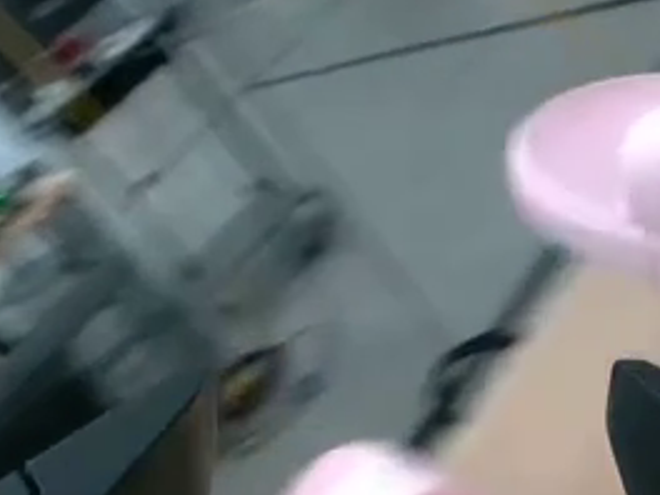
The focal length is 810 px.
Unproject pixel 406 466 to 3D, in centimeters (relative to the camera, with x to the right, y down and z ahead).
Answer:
(2.9, 8.5, 31.3)

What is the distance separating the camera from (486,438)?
13.33 inches

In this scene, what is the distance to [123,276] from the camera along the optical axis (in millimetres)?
2640

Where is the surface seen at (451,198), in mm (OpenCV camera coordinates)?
(399, -161, 2679)

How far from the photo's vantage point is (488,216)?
2467mm

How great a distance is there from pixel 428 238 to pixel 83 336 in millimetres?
1166

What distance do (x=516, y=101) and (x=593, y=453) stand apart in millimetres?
2733

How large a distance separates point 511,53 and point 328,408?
5.766 feet

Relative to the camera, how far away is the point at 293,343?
2.609 metres

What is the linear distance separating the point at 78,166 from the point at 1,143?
294mm

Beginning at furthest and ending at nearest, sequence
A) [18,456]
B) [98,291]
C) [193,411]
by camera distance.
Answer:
[98,291] → [18,456] → [193,411]

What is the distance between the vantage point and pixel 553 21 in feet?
10.587

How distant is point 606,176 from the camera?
0.259 m

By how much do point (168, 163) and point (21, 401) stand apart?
3.822 ft

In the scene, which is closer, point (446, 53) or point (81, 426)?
point (81, 426)

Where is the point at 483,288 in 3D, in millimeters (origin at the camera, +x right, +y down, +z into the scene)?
(421, 113, 2228)

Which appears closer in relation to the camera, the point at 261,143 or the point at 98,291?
the point at 98,291

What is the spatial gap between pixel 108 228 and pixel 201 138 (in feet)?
2.202

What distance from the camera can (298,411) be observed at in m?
2.318

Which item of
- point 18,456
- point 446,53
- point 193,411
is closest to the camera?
point 193,411

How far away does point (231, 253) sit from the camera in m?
3.156

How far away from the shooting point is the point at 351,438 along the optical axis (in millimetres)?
2095

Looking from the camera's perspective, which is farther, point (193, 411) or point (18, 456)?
point (18, 456)
